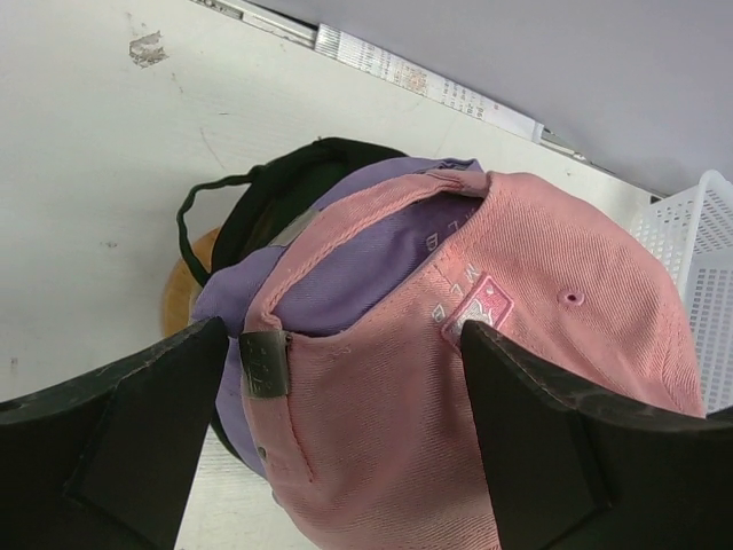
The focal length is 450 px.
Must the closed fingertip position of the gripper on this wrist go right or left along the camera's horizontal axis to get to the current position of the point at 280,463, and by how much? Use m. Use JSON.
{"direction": "left", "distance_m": 0.020}

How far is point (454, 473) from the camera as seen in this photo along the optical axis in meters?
0.138

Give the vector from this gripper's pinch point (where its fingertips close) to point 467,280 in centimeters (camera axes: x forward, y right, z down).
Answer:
(0.1, 4.2, -1.6)

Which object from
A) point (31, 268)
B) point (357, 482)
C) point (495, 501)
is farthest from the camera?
point (31, 268)

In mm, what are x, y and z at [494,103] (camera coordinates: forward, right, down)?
(540, 165, -212)

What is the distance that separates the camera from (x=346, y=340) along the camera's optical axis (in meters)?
0.142

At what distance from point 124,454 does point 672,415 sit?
99 mm

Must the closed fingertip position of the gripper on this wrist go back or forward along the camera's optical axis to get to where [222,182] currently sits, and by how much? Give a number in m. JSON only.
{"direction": "forward", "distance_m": 0.221}

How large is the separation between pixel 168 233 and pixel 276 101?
0.492 feet

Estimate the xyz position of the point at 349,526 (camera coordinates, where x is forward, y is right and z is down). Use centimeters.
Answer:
(14.0, -0.2, 7.7)

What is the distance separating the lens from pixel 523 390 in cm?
9.3

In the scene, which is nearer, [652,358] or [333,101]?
[652,358]

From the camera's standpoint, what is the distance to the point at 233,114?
376 millimetres

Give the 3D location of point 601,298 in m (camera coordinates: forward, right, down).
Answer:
(0.153, 0.084, 0.007)

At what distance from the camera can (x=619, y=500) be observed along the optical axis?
0.061m

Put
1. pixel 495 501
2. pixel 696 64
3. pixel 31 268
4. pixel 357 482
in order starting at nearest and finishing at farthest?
pixel 495 501 < pixel 357 482 < pixel 31 268 < pixel 696 64

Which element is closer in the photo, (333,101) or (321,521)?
(321,521)

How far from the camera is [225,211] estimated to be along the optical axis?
0.371 m

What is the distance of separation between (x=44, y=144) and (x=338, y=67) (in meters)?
0.256

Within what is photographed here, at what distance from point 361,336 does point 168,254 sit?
0.257 metres

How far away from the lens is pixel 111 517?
3.23 inches

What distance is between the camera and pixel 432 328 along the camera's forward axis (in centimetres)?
14.6

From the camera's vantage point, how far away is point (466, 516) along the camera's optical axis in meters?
0.136

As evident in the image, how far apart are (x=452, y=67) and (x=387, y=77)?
3.01 inches

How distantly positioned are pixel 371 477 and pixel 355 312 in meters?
0.052

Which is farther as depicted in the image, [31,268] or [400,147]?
[400,147]

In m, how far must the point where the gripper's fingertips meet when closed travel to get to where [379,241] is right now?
0.033
